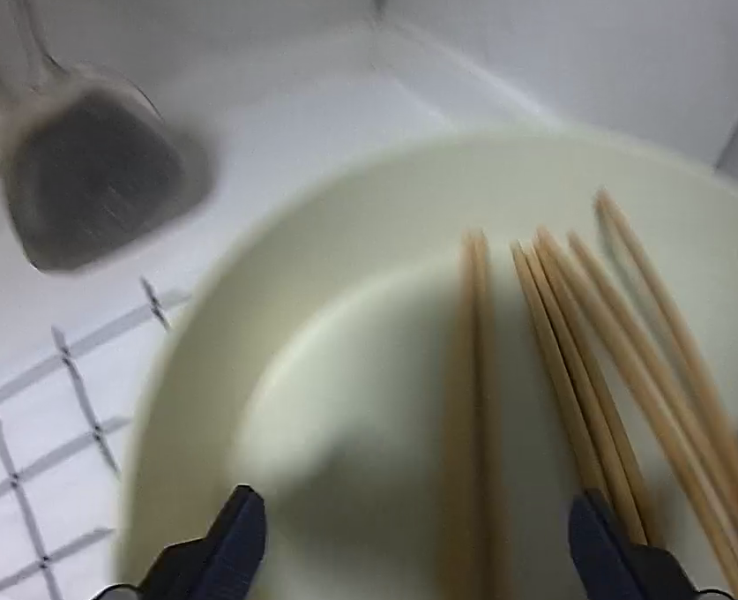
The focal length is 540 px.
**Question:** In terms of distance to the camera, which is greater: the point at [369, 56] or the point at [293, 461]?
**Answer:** The point at [369, 56].

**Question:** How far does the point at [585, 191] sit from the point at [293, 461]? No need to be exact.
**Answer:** ~165 mm.

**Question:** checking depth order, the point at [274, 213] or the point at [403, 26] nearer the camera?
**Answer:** The point at [274, 213].

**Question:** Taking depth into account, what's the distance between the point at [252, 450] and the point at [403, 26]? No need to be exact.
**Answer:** ~305 mm.

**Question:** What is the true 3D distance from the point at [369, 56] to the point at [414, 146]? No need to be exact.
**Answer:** ~219 mm.

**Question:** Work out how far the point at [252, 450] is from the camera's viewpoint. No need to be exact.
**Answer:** ~183 mm.

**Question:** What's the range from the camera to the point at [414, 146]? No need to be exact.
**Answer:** ~195 mm.

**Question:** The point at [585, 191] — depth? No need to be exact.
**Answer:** ~222 mm.

